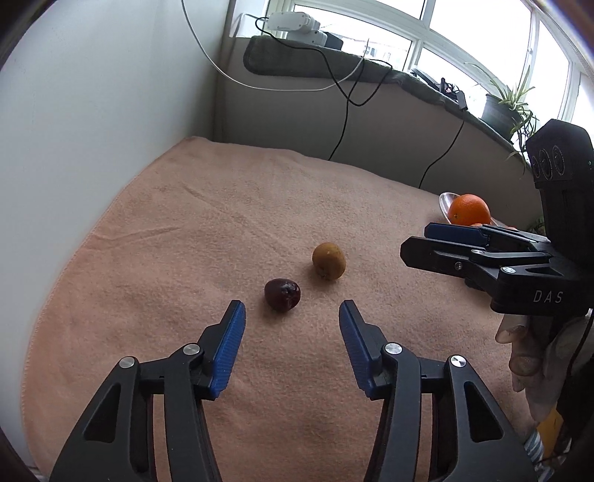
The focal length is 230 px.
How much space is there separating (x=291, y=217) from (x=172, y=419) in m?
0.203

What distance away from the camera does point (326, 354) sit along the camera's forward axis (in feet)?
0.444

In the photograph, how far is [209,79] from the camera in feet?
1.071

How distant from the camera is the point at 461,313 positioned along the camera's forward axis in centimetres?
17.7

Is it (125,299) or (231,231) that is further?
(231,231)

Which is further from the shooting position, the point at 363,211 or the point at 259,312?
the point at 363,211

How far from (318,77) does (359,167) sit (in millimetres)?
219

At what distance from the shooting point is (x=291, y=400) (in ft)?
0.363

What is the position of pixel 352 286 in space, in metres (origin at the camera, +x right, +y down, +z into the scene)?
(0.050, 0.033, 0.182)

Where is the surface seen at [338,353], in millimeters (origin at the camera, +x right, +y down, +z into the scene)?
(31, 71, 137)

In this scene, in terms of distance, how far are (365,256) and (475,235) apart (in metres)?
0.105

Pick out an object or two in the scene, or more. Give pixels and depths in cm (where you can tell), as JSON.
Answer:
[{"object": "dark red plum", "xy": [282, 294], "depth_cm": 14.5}, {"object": "white wall", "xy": [93, 130]}, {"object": "peach towel", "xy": [186, 223], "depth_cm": 19.2}, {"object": "potted plant", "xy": [509, 104]}, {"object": "green cloth", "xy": [316, 63], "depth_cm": 32.9}, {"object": "brown kiwi", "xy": [329, 260], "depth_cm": 17.3}]

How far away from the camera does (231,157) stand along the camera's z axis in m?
0.290

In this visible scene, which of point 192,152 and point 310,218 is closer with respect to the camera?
point 310,218

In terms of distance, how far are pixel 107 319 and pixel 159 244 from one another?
78 millimetres

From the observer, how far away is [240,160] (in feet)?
0.939

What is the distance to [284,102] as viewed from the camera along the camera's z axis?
390 millimetres

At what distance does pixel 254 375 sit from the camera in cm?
11.8
